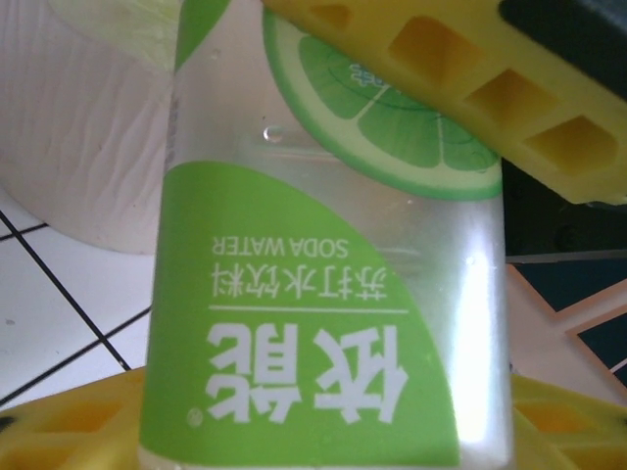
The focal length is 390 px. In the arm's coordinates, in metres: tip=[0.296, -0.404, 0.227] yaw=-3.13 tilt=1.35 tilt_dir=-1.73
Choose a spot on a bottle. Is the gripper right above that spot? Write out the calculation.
Bottle: at (327, 325)
Spot straight below the gripper: (317, 378)
Offset right in the picture ≈ -0.023 m (measured parallel to the ground, though from here the point appears right of the landing spot)
Offset up in the picture ≈ -0.014 m (measured parallel to the ground, though from here the point appears above the landing spot)
Picture right, in the arm's axes = (cos(yaw), sin(yaw)) = (cos(-3.13), sin(-3.13)) = (-1.000, -0.012)
Picture up, in the arm's axes = (-sin(yaw), cos(yaw)) = (0.012, -1.000)
Move = offset right * picture right + offset up * picture up = -0.023 * (-1.000, -0.012) + (-0.014) * (0.012, -1.000) = (0.023, 0.014) m
Goal = tip + move = (0.296, -0.404) + (0.023, 0.014) = (0.319, -0.390) m
Length of the move = sqrt(0.023^2 + 0.014^2) = 0.027 m
Lined up (within 0.02 m)? 0.027 >= 0.02, so no
